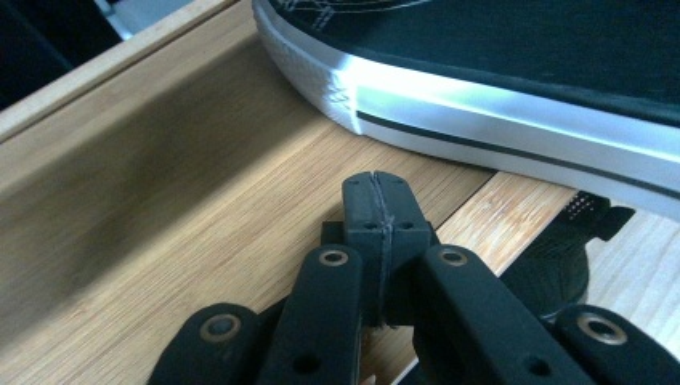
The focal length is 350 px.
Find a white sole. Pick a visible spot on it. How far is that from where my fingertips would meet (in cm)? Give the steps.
Where the fingertips would meet: at (369, 215), depth ≈ 11.4 cm
White sole: at (603, 153), depth ≈ 9.1 cm
Forward = object depth - fingertip depth = 9.1 - 11.4 = -2.3 cm
Right of the fingertips ≈ 6.0 cm
Down from the fingertips ≈ -1.8 cm
Distance = √(forward² + right² + down²) = √((-2.3)² + 6.0² + (-1.8)²) = 6.7 cm
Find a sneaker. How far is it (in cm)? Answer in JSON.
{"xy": [523, 87], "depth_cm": 9.4}
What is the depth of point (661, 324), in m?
0.24
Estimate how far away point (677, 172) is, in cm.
8.5
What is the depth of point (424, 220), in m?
0.08
